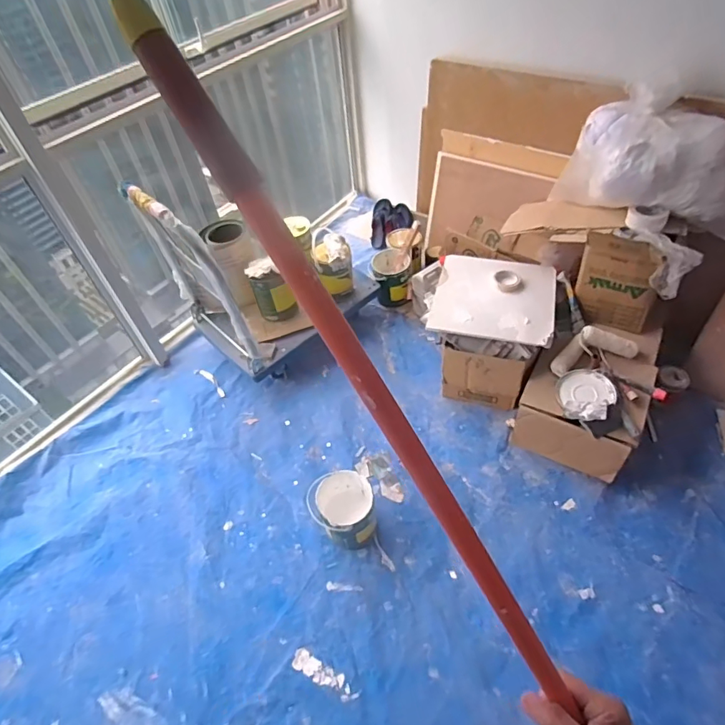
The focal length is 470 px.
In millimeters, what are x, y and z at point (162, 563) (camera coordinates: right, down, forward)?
(-653, 655, 1548)

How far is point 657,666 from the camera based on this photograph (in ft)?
4.131

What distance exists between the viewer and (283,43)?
2.154 meters

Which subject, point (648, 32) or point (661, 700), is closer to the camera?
point (661, 700)

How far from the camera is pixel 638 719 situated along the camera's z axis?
119.5 centimetres

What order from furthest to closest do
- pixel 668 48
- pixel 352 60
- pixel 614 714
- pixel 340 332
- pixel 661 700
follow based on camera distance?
pixel 352 60
pixel 668 48
pixel 661 700
pixel 614 714
pixel 340 332

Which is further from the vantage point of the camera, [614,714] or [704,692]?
[704,692]

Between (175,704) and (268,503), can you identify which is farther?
(268,503)

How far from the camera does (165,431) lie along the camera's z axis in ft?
6.257

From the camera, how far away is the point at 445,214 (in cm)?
218.5

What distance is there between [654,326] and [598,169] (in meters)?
0.593

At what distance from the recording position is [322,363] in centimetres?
200.9

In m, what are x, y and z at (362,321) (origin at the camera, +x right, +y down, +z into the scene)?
(-0.002, -0.185, 2.151)

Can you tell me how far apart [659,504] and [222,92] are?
86.07 inches

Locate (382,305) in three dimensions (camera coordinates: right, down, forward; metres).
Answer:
(0.094, -0.265, 2.200)

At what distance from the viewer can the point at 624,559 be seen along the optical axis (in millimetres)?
1421

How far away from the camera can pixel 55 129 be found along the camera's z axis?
138.0 centimetres

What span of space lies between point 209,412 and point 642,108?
1.866 metres

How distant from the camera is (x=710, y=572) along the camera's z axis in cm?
139.5

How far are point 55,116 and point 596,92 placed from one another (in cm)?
170.9

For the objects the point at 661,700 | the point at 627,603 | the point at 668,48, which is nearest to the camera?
the point at 661,700

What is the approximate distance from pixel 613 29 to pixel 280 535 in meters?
2.056

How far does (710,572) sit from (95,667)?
1.814m
